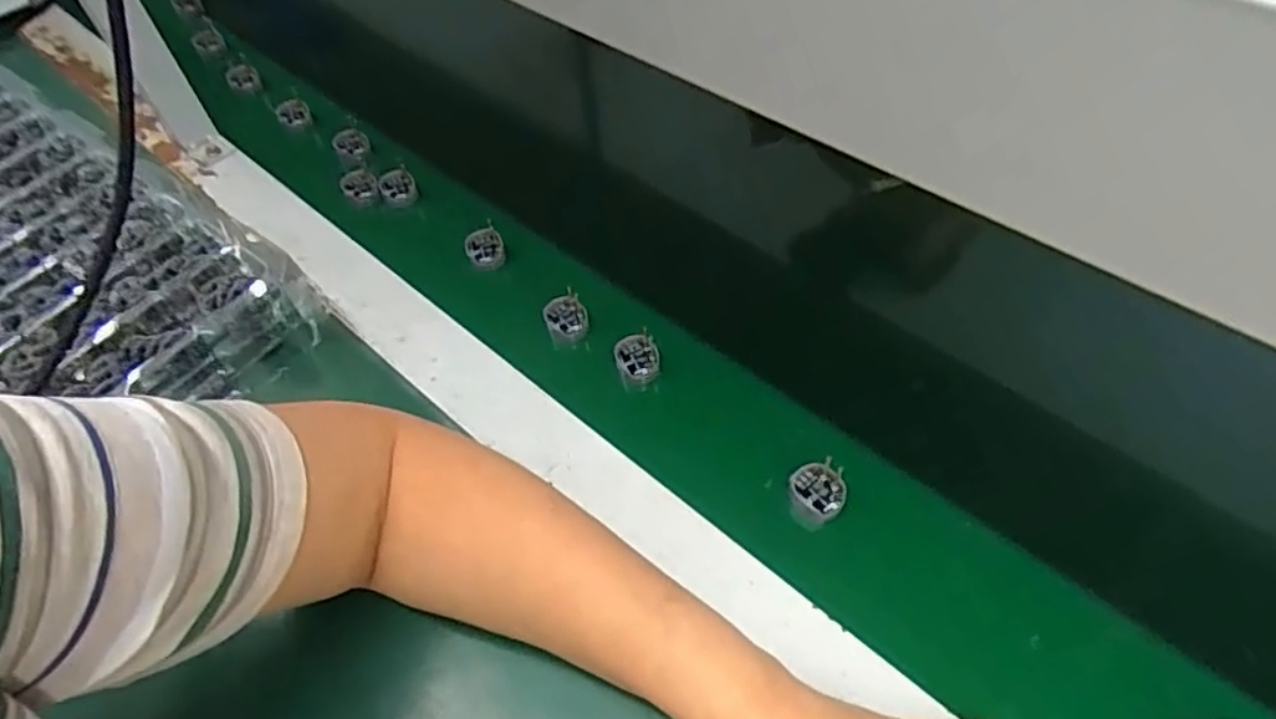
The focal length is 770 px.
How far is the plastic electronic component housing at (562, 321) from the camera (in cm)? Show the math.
Edges: (554, 297), (578, 340)
Real span ≈ 3.2 cm
Span in the image = sqrt((578 - 554)^2 + (340 - 297)^2) = 49 px
Distance = focal length * real span / span in the image = 770 * 3.2 / 49 = 50.3 cm
